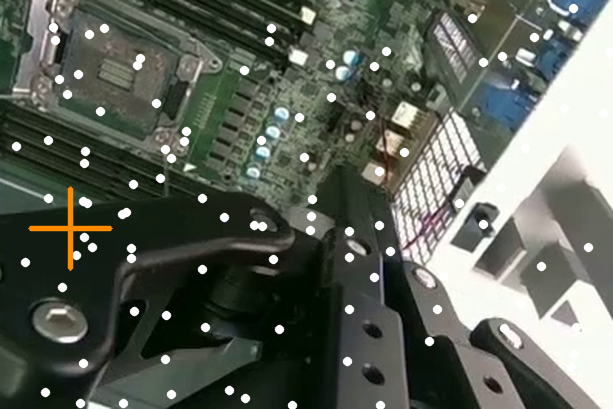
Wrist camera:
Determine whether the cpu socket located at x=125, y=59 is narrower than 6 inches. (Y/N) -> Y
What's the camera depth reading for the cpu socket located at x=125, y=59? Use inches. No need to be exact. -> ~13 inches
